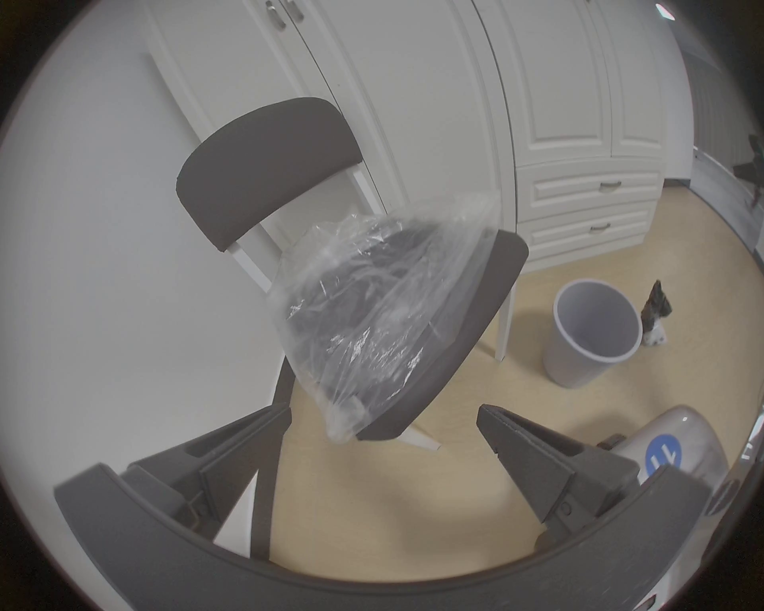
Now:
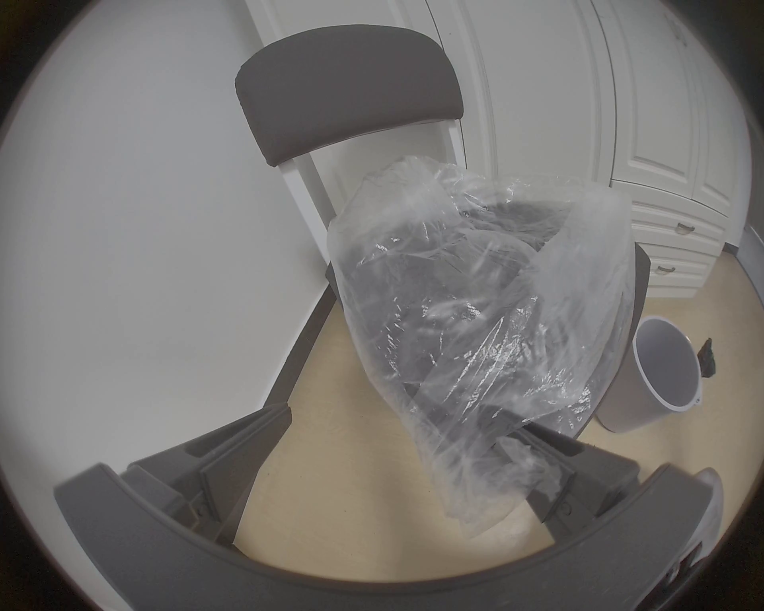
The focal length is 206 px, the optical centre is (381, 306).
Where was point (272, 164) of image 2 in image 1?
[222, 249]
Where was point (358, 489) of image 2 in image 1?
[356, 483]
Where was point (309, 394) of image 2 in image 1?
[301, 414]
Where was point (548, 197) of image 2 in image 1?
[428, 221]
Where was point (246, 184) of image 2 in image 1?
[207, 248]
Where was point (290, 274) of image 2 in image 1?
[262, 315]
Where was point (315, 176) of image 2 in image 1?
[261, 231]
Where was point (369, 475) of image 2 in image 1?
[362, 469]
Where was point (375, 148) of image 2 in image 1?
[302, 199]
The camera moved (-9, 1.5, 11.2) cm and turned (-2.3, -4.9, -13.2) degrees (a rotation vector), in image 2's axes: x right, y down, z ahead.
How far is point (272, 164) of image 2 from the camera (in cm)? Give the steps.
Match in image 1: (222, 249)
Lens distortion: too large to triangulate
Estimated depth ≈ 23.7 cm
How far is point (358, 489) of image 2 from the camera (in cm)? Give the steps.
Match in image 1: (356, 483)
Lens distortion: too large to triangulate
Estimated depth ≈ 41.9 cm
